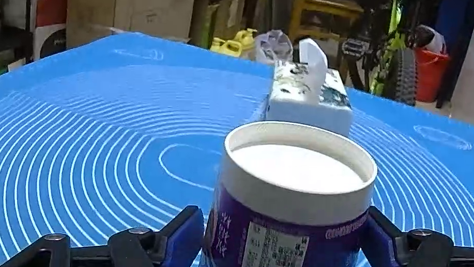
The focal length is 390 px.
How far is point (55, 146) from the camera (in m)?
0.315
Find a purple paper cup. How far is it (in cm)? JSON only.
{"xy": [293, 190], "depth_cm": 10.6}
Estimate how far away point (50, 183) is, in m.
0.269
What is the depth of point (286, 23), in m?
2.203
